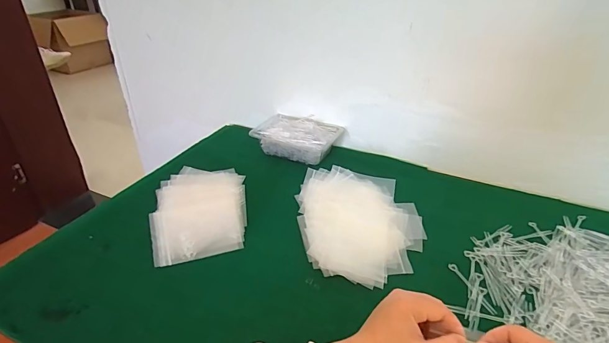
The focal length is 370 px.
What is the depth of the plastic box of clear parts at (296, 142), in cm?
81.6
